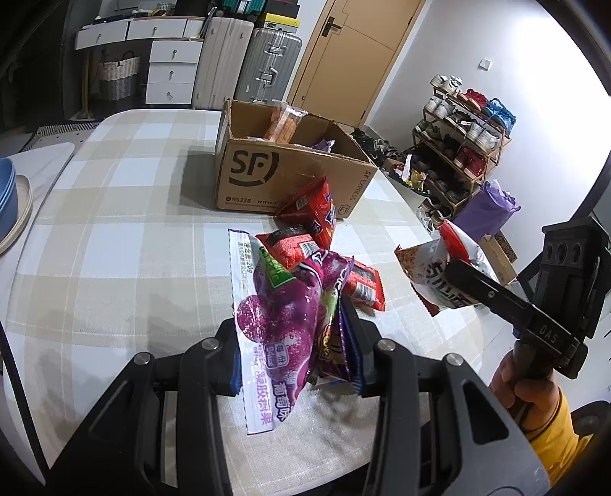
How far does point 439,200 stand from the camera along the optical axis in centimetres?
159.3

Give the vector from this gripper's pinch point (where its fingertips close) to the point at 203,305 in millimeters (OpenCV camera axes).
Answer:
(-96, 31, 88)

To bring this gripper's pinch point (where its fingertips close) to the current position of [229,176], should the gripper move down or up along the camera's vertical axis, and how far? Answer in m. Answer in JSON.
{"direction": "up", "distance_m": 0.112}

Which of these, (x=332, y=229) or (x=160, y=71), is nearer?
(x=332, y=229)

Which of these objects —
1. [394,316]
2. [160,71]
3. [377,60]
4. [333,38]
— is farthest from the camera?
[377,60]

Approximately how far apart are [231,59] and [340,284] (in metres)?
1.70

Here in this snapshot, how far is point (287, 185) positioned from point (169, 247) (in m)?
0.17

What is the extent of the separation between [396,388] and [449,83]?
203.4 cm

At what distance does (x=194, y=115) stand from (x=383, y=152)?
191.5 cm

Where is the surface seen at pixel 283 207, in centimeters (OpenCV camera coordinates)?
(-2.2, -4.5, 32.6)

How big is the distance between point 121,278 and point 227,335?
197 mm

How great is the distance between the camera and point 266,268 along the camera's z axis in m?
0.12

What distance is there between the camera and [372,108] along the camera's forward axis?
2427mm

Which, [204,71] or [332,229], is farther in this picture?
[204,71]

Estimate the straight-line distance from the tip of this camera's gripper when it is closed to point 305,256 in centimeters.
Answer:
14.0

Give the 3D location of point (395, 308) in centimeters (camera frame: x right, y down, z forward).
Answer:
(13.4, 9.5, 29.9)

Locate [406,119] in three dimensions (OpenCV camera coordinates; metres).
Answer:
(1.117, -1.245, 2.042)

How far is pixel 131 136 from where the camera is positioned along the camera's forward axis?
0.36 m

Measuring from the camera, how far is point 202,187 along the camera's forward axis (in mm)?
328

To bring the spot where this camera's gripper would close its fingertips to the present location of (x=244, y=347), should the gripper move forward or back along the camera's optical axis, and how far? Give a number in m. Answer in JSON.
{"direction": "back", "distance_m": 0.044}

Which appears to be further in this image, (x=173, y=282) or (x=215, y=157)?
(x=215, y=157)

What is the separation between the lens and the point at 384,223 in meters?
0.42

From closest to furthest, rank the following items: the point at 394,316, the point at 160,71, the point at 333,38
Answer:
the point at 394,316 → the point at 160,71 → the point at 333,38

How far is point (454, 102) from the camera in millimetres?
1288

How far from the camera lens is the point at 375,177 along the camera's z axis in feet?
1.80

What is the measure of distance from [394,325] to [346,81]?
2.56 meters

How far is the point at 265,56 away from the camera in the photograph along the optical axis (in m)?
1.24
